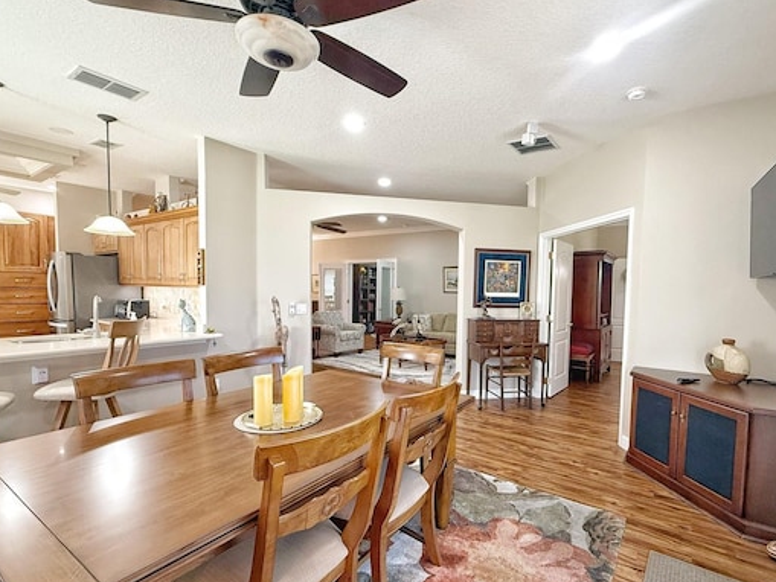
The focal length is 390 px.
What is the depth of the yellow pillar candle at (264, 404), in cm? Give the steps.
Edges: (262, 374), (263, 429)
Actual size ≈ 22.9 cm
Apparent size = sqrt((263 - 262)^2 + (429 - 374)^2) = 55 px
Depth = focal length * actual size / apparent size = 390 * 22.9 / 55 = 162.4 cm
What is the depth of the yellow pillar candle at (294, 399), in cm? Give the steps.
Edges: (293, 367), (292, 426)
Actual size ≈ 25.2 cm
Apparent size = sqrt((293 - 292)^2 + (426 - 367)^2) = 59 px
Depth = focal length * actual size / apparent size = 390 * 25.2 / 59 = 166.6 cm
